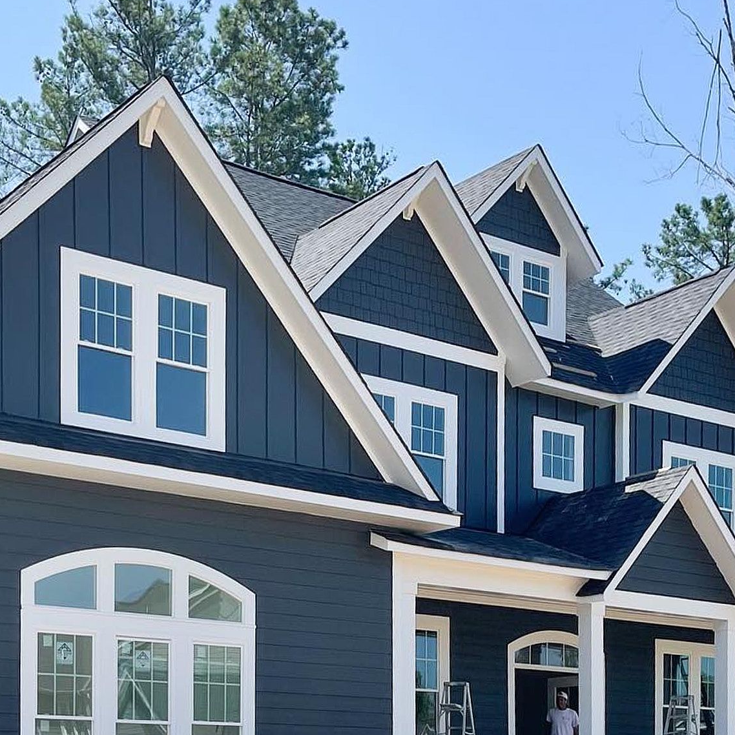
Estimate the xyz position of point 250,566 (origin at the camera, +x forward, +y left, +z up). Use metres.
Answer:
(15.78, 1.18, -2.02)

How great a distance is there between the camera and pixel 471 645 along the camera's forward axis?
67.2ft

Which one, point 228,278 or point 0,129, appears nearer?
point 228,278

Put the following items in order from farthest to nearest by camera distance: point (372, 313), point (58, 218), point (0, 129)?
point (0, 129) > point (372, 313) > point (58, 218)

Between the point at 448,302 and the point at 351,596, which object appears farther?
the point at 448,302

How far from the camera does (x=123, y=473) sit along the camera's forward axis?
1436 centimetres

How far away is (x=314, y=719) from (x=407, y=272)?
638cm

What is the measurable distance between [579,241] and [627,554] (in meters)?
5.90

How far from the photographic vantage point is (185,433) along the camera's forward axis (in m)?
15.7

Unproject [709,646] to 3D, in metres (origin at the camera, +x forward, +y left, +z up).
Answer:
(23.22, -5.02, -4.10)

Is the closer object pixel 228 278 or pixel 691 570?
pixel 228 278

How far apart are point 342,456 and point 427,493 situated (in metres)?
1.06

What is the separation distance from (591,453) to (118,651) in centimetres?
991

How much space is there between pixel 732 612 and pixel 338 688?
242 inches

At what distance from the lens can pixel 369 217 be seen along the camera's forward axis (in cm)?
1957

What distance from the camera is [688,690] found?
22.8 metres

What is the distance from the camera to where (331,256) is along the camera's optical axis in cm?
1927

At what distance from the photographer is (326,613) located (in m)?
16.4

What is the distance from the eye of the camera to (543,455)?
22.0 metres

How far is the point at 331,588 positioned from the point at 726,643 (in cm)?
612

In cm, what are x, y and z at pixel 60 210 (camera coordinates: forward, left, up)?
(1495, 295, 151)

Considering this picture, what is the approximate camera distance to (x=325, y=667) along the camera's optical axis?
16306 millimetres

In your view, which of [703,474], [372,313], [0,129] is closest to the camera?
[372,313]
